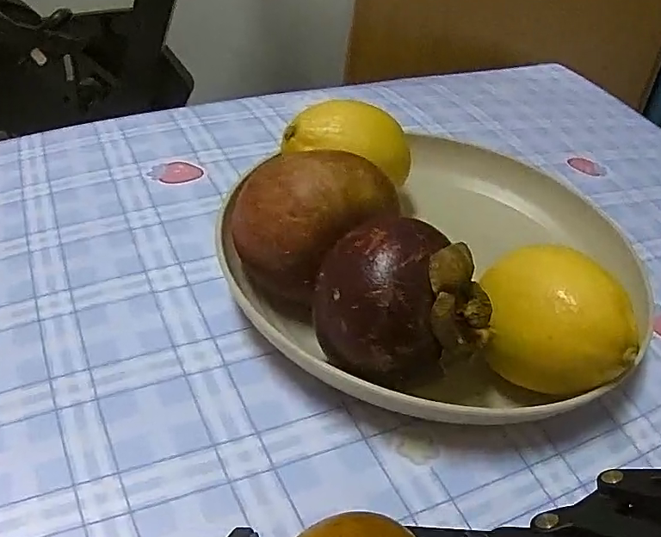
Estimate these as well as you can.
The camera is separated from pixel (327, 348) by 21 cm.
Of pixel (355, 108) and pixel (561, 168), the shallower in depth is pixel (355, 108).
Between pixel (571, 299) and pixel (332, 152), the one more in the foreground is pixel (571, 299).
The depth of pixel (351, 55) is 60 cm.
